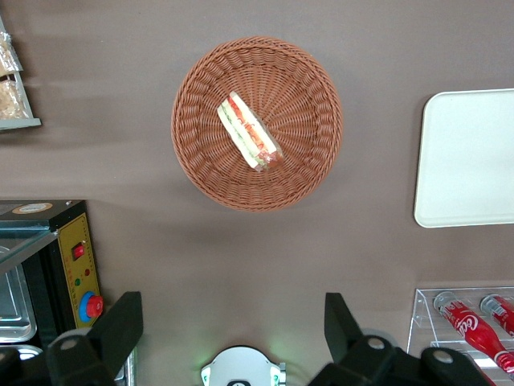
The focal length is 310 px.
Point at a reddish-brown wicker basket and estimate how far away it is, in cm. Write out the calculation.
Location: (275, 76)
Edge pixels: (257, 37), (257, 211)
Apparent size = 211 − 37 = 174 px
Physical size ≈ 29.0 cm
Depth = focal length × physical size / apparent size = 310 × 29.0 / 174 = 51.7 cm
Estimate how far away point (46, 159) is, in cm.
60.0
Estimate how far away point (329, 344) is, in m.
0.136
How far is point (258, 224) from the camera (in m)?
0.642
